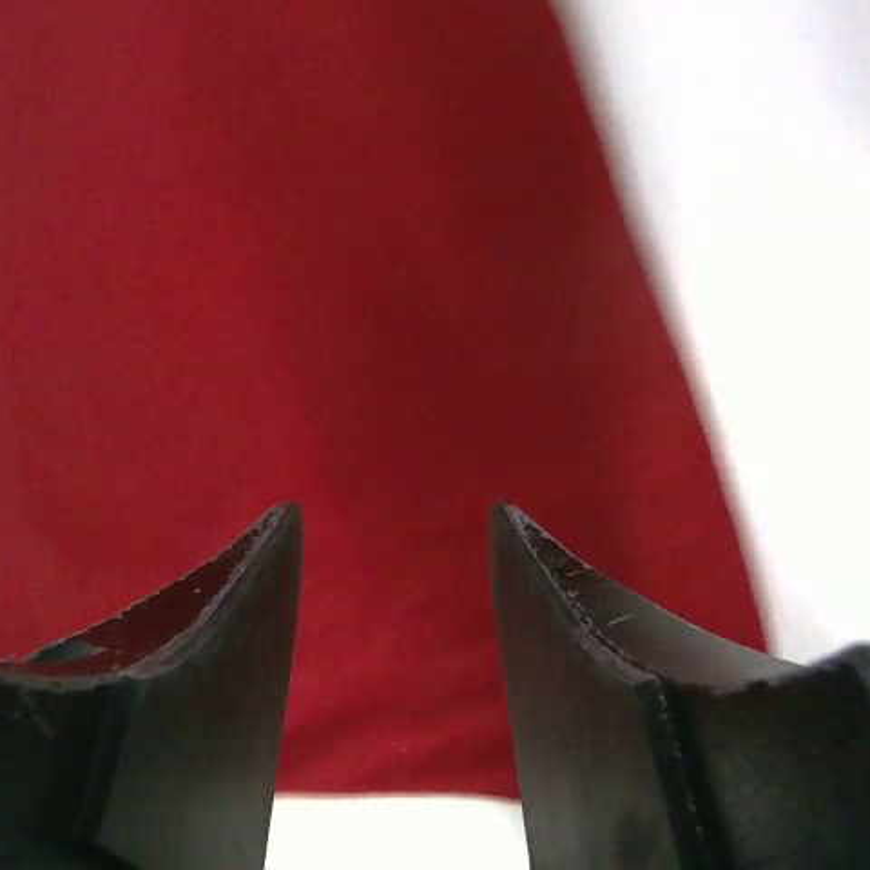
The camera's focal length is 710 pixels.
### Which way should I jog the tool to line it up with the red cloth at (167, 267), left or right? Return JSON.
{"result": "left"}

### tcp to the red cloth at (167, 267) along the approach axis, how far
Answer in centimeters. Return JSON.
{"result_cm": 15.7}

